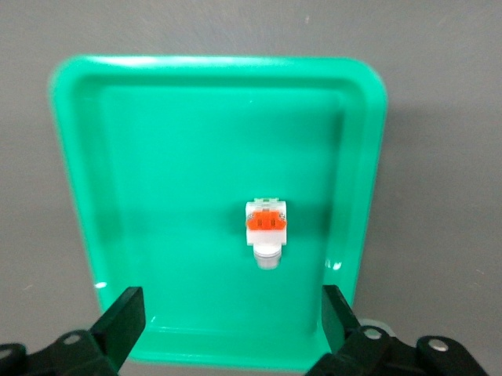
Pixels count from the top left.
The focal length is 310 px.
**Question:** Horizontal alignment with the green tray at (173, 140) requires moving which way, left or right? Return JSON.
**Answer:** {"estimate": "left"}

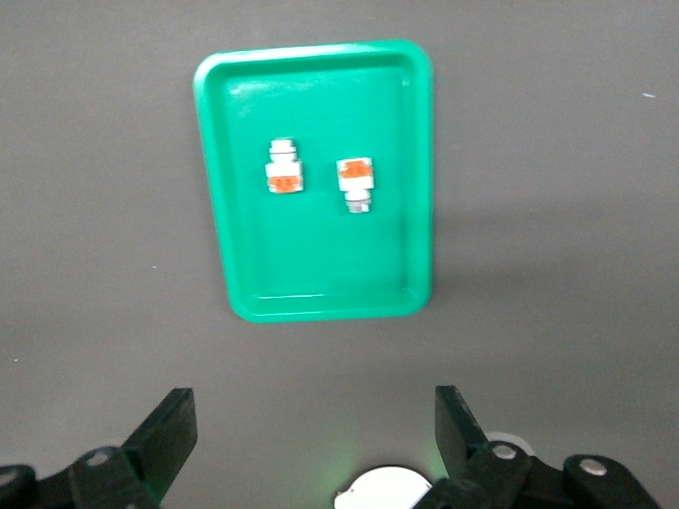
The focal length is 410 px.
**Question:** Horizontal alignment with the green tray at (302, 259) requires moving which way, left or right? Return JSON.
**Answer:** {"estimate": "left"}

